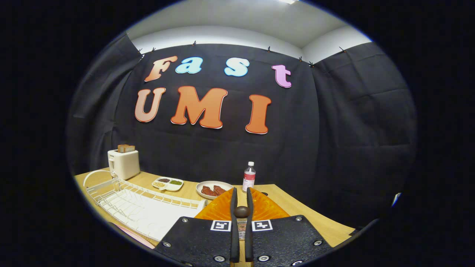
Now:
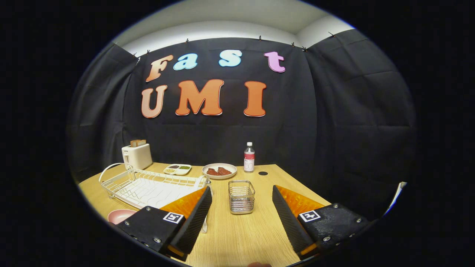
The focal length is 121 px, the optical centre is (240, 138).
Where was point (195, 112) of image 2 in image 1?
[192, 122]
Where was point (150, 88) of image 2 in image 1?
[147, 89]
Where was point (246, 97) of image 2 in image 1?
[249, 112]
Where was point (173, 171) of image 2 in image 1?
[163, 186]
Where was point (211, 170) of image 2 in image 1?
[206, 189]
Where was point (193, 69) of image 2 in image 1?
[196, 74]
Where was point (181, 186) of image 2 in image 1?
[174, 206]
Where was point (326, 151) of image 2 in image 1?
[325, 171]
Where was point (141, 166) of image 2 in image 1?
[127, 175]
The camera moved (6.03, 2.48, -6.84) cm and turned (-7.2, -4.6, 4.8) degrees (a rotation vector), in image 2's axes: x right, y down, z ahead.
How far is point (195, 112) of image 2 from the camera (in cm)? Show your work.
In image 1: (192, 122)
Lens distortion: too large to triangulate
Depth ~ 81.3 cm
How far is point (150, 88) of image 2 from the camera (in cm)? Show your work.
In image 1: (147, 89)
Lens distortion: too large to triangulate
Depth ~ 76.6 cm
